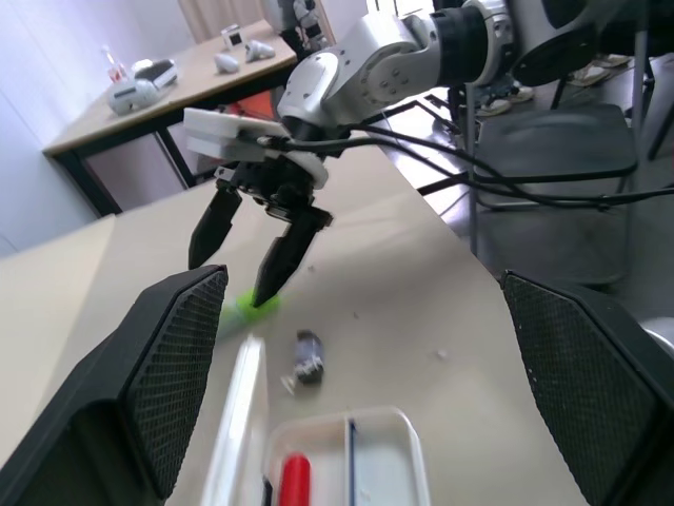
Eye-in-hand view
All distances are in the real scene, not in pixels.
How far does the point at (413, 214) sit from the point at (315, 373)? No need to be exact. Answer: The distance is about 21 centimeters.
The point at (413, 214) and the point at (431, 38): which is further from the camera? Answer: I think the point at (413, 214).
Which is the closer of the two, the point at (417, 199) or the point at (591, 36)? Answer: The point at (591, 36) is closer.
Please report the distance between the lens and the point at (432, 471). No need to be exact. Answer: Somewhere near 22 centimeters.
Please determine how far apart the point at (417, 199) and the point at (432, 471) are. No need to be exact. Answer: Around 29 centimeters.
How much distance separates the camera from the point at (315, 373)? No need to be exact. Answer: Around 29 centimeters.
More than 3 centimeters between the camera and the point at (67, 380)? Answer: yes
